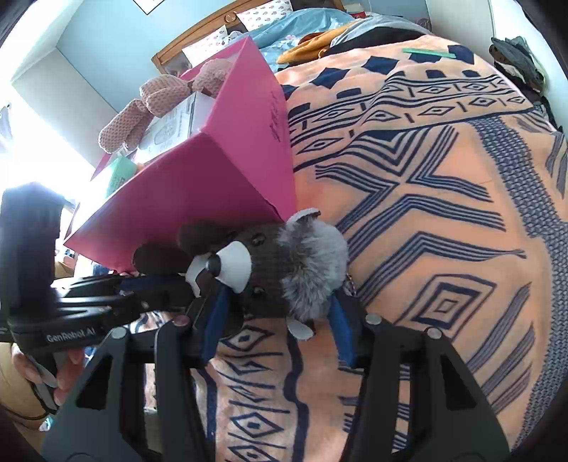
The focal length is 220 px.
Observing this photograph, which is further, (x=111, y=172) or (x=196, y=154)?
(x=111, y=172)

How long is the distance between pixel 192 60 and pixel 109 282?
2011 millimetres

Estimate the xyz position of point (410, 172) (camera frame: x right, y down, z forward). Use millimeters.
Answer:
(106, -39, 144)

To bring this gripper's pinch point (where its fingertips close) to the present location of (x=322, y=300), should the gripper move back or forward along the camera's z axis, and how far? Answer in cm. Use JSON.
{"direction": "back", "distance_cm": 3.6}

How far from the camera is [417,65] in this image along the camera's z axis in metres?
0.191

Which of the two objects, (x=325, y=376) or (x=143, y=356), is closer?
(x=143, y=356)

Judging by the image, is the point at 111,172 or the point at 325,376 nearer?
the point at 325,376

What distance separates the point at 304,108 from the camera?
9.52 inches

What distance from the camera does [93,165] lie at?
5.673 feet

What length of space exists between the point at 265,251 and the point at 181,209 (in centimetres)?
6.3

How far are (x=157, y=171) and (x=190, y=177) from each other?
0.018 m

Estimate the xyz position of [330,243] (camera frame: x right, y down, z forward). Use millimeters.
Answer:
(26, 10, 100)

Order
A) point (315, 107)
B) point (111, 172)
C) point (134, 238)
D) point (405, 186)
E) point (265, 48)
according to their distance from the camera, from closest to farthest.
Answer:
1. point (405, 186)
2. point (134, 238)
3. point (111, 172)
4. point (315, 107)
5. point (265, 48)

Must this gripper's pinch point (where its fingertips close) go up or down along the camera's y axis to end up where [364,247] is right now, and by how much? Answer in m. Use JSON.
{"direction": "up", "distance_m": 0.020}

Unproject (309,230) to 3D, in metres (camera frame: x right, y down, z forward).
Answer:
(0.017, 0.004, 0.105)

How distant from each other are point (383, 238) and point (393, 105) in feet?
0.468

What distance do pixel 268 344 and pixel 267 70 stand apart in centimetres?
28.7

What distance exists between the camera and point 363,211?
0.487 feet

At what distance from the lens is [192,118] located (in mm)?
153

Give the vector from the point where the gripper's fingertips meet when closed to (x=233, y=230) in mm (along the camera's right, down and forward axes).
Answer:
(-29, -31, 13)

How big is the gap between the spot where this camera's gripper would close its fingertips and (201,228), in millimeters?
58

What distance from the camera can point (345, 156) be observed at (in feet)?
0.568

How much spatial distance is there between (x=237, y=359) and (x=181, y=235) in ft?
0.311

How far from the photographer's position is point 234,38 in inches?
41.44

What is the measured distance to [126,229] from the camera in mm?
148

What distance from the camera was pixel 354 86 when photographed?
0.225 metres

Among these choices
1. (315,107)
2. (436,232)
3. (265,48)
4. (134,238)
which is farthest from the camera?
(265,48)
